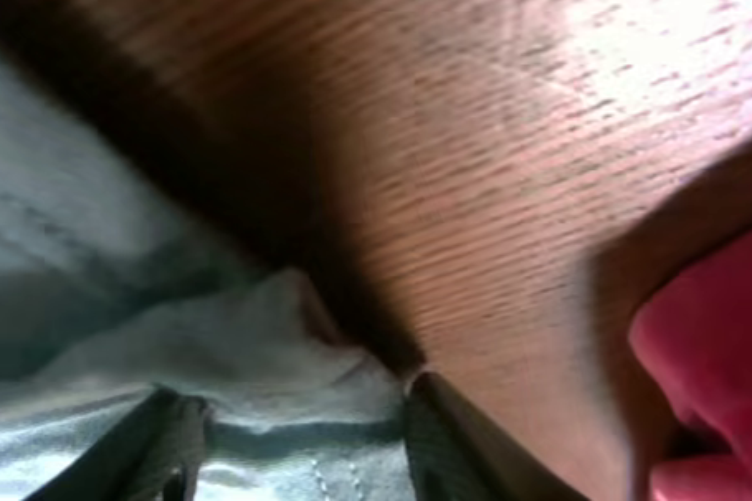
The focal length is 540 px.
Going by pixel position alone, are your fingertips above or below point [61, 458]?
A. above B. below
A
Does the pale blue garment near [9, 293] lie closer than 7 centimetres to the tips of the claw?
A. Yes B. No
A
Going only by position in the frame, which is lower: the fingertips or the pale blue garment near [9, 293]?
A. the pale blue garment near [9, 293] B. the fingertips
B
